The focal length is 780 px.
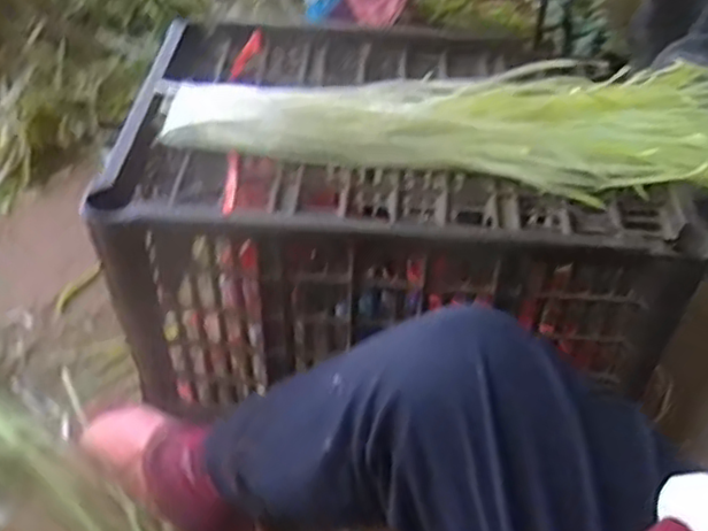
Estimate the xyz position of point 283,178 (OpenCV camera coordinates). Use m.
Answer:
(-0.063, -0.076, 0.699)

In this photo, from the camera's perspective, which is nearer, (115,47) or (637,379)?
(637,379)

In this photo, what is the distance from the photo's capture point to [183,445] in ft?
2.225

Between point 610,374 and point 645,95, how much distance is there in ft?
0.843

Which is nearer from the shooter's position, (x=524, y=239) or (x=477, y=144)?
(x=524, y=239)

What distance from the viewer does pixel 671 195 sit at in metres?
0.661

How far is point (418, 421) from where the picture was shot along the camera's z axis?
0.444 metres

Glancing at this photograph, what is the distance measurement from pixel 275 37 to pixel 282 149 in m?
0.197

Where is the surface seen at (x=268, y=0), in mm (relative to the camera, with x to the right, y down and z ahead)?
(-157, -483, 1460)

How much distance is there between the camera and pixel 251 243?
645 mm

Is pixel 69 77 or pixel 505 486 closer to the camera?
pixel 505 486

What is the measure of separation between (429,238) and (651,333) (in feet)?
0.730

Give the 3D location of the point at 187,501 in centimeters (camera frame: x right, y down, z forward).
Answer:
(-14.5, 20.6, 67.5)

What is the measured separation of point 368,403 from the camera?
469 mm

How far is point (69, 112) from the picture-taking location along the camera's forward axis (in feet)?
3.900

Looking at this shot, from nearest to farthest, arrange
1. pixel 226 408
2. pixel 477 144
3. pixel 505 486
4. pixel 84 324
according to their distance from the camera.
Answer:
pixel 505 486, pixel 477 144, pixel 226 408, pixel 84 324

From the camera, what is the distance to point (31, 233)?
1017mm

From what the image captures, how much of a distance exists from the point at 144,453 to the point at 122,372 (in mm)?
205

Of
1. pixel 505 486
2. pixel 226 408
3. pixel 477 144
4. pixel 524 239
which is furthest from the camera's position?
pixel 226 408

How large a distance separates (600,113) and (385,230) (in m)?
0.241

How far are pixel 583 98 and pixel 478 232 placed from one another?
0.197 meters

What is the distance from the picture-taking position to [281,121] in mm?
708

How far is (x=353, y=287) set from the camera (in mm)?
660
